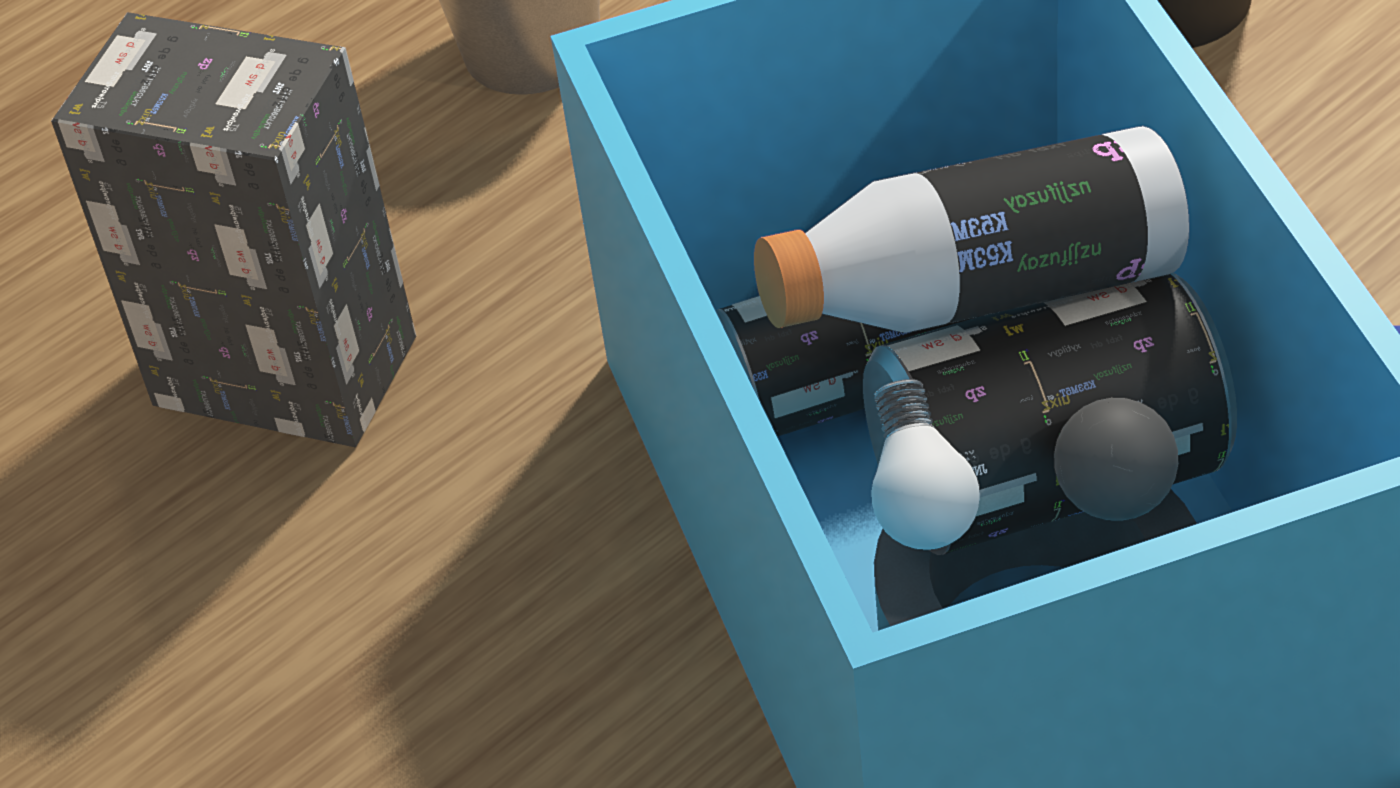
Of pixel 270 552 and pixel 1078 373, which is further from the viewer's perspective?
pixel 270 552

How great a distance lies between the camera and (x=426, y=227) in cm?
118.1

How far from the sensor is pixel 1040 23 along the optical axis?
1055mm

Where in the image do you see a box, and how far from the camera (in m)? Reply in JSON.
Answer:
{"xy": [240, 224], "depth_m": 1.020}

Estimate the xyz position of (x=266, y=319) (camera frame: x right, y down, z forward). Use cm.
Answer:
(-16.3, -2.8, 105.7)

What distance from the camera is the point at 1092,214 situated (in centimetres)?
91.7

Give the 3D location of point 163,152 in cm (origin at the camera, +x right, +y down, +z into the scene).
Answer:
(-19.2, -8.6, 100.3)

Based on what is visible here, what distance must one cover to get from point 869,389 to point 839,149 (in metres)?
0.14

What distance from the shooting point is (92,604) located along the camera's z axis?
106.0 centimetres

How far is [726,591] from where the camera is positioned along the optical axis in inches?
39.15

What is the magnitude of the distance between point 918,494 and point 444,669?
224mm

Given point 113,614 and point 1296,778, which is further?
point 113,614

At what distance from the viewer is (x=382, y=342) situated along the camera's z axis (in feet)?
3.63

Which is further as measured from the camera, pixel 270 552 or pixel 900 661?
pixel 270 552

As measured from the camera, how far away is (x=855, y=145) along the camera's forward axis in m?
1.07

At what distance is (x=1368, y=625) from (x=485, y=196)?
0.46 meters

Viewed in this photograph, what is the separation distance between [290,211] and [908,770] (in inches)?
12.56

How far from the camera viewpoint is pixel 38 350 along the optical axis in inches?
45.42

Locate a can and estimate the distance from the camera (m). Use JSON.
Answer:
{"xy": [1053, 373], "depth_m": 0.928}
